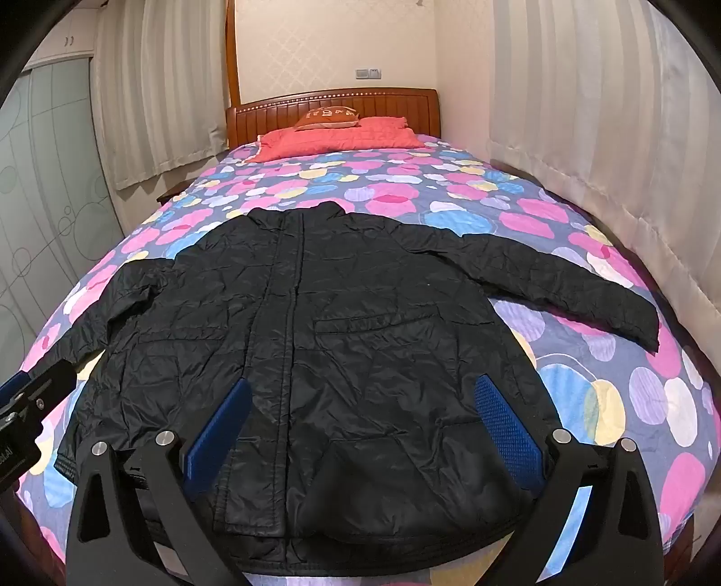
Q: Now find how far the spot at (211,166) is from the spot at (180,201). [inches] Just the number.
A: 43.9
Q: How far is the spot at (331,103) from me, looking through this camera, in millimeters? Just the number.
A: 1462
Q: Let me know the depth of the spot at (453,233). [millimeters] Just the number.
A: 448
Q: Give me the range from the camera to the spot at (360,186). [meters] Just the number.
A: 0.710
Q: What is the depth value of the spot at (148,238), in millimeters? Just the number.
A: 604
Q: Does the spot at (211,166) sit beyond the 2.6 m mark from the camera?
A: No
